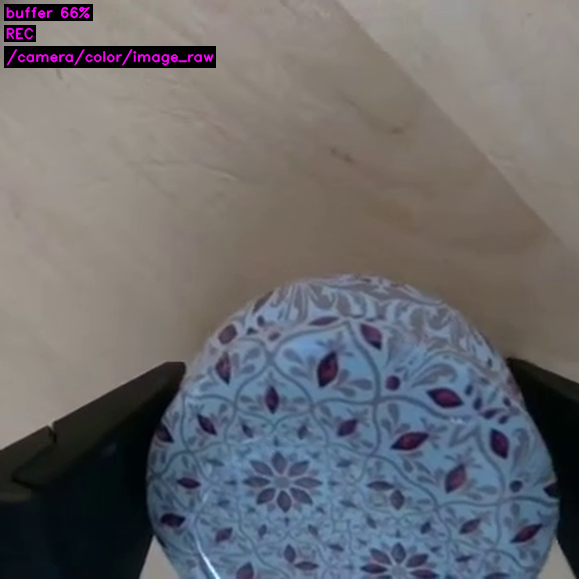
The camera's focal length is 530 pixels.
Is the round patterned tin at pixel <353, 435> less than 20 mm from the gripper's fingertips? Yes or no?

No

